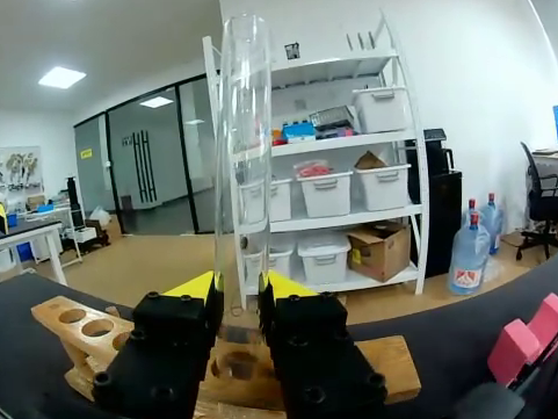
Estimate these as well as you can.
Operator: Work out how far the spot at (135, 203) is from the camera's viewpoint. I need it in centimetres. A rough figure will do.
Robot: The depth is 349 centimetres.
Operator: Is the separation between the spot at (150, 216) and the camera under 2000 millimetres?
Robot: No
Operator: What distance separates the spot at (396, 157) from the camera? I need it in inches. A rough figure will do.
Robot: The depth is 64 inches.
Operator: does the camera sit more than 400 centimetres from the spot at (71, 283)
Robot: No
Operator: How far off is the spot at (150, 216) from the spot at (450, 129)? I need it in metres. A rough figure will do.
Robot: Somewhere around 4.01 metres.
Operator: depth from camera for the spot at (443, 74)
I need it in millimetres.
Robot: It's roughly 1437 millimetres from the lens.
